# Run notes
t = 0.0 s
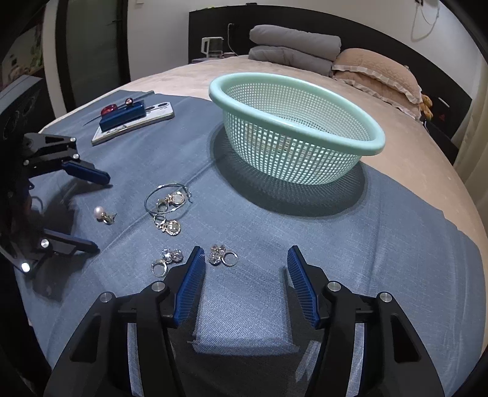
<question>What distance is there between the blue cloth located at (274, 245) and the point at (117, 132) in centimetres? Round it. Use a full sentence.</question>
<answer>Going straight from the blue cloth located at (274, 245) to the point at (117, 132) covers 30 cm.</answer>
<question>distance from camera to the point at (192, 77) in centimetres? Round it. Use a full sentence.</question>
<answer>The point at (192, 77) lies at roughly 53 cm from the camera.</answer>
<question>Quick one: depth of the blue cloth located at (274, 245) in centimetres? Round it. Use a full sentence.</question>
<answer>The blue cloth located at (274, 245) sits 15 cm from the camera.</answer>
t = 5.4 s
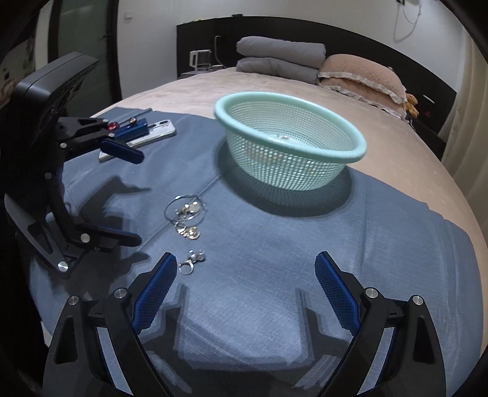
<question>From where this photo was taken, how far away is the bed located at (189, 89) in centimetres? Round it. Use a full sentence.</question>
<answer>The depth of the bed located at (189, 89) is 64 cm.</answer>
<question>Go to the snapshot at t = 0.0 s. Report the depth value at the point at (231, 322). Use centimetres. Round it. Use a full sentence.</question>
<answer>The point at (231, 322) has a depth from the camera of 10 cm.</answer>
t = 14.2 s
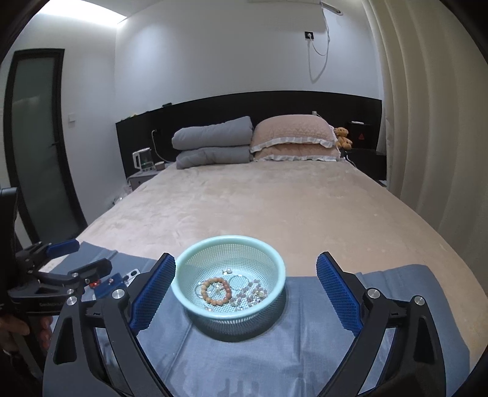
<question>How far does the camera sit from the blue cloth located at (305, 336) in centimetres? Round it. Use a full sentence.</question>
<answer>The z-distance from the camera to the blue cloth located at (305, 336) is 25 cm.</answer>
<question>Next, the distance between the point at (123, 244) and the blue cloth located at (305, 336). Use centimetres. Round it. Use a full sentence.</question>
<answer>Going straight from the point at (123, 244) to the blue cloth located at (305, 336) covers 59 cm.</answer>
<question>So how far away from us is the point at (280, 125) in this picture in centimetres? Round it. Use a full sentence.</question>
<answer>Looking through the camera, the point at (280, 125) is about 133 cm away.</answer>
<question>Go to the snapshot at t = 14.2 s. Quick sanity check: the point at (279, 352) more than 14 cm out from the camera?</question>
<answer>yes</answer>
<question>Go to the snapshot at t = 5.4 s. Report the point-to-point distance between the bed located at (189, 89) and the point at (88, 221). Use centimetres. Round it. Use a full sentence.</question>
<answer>In the real scene, the bed located at (189, 89) and the point at (88, 221) are separated by 68 cm, point to point.</answer>
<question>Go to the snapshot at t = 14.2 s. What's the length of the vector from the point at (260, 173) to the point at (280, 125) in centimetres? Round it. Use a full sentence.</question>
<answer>The straight-line distance between the point at (260, 173) and the point at (280, 125) is 50 cm.</answer>
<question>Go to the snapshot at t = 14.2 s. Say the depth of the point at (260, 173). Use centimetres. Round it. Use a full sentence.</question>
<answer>The point at (260, 173) appears at a camera distance of 110 cm.</answer>
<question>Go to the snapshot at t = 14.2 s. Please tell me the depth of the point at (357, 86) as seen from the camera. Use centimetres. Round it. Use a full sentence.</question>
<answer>The camera is separated from the point at (357, 86) by 134 cm.</answer>
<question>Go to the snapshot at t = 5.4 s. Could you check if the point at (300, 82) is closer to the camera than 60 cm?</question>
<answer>no</answer>
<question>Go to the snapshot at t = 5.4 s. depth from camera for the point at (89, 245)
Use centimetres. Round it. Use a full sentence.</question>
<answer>From where the picture was taken, the point at (89, 245) is about 10 cm away.</answer>
